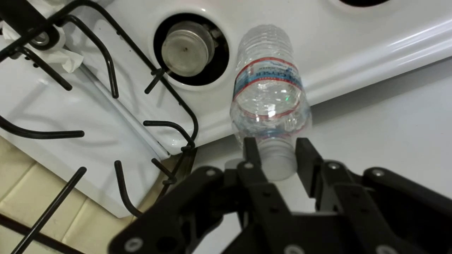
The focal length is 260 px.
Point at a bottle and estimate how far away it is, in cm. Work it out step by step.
Position in the image: (270, 109)
Endpoints: (229, 114), (304, 92)
Apparent size = sqrt((304 - 229)^2 + (114 - 92)^2) = 78 px
True size: about 6.0 cm
Depth = focal length * true size / apparent size = 260 * 6.0 / 78 = 20.0 cm
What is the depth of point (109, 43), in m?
0.341
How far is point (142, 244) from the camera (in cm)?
8.0
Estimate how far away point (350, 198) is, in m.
0.095
